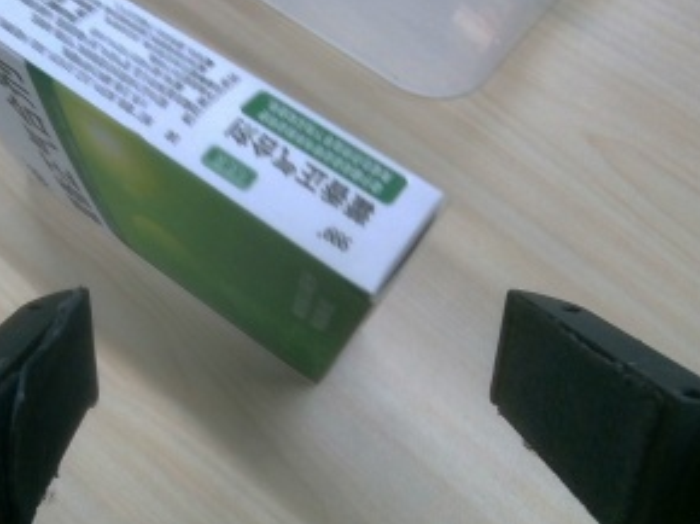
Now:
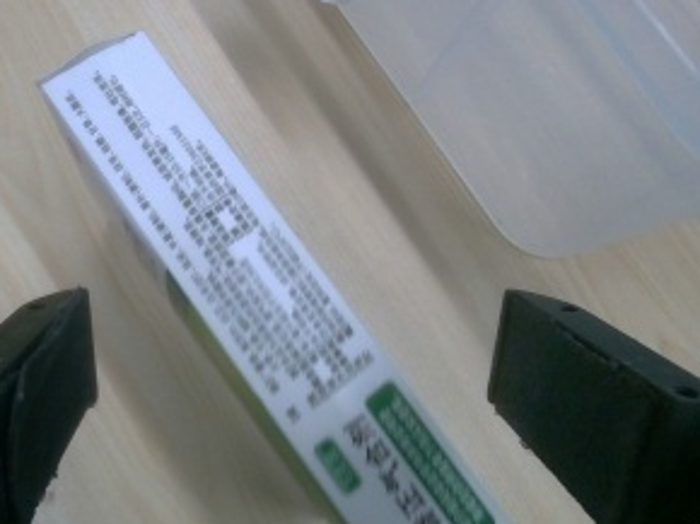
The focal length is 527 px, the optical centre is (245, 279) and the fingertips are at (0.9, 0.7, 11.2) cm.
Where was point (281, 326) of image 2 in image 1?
[141, 69]
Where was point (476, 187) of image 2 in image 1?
[363, 56]
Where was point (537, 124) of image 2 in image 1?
out of view
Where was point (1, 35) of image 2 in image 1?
out of view
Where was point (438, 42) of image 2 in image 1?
out of view
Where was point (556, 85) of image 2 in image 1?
out of view
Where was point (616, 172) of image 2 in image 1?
out of view
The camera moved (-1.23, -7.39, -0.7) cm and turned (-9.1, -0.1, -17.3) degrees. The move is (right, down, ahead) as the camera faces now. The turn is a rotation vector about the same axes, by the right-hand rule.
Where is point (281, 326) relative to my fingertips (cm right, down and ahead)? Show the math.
In image 1: (141, 69)
Lens distortion: small
With the camera's turn undone = (141, 69) rotated by (9.1, 0.1, 17.3) degrees = (219, -58)
Shift in y = -58 - 326 = -384 px
Pixels from centre = -58 - 279 = -337 px
Depth = (focal length * move down - pixels from centre * move ahead) / shift = (527 * (-7.39) - (-337) * (-0.7)) / (-384) = (-3894.53 - 235.9) / (-384) = -4130.43 / (-384) = 10.8 cm
Right of the camera = (x - centre x) * depth / focal length = (281 - 245) * 10.8 / 527 = 0.7 cm
Down from the camera = (y - centre y) * depth / focal length = (326 - 279) * 10.8 / 527 = 1.0 cm
Offset = (right, down, depth) - fingertips = (0.7, 1.0, 10.8) - (0.9, 0.7, 11.2) = (-0.2, 0.3, -0.4) cm
If I closed now, would that point be between the fingertips? yes
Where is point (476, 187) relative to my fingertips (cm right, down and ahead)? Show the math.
In image 1: (363, 56)
Lens distortion: small
With the camera's turn undone = (363, 56) rotated by (9.1, 0.1, 17.3) degrees = (452, 1)
Shift in y = 1 - 187 = -186 px
Pixels from centre = 1 - 279 = -278 px
Depth = (focal length * move down - pixels from centre * move ahead) / shift = (527 * (-7.39) - (-278) * (-0.7)) / (-186) = (-3894.53 - 194.6) / (-186) = -4089.13 / (-186) = 22.0 cm
Right of the camera = (x - centre x) * depth / focal length = (476 - 245) * 22.0 / 527 = 9.6 cm
Down from the camera = (y - centre y) * depth / focal length = (187 - 279) * 22.0 / 527 = -3.8 cm
Offset = (right, down, depth) - fingertips = (9.6, -3.8, 22.0) - (0.9, 0.7, 11.2) = (8.7, -4.5, 10.8) cm
If I closed now, would that point be between the fingertips? no
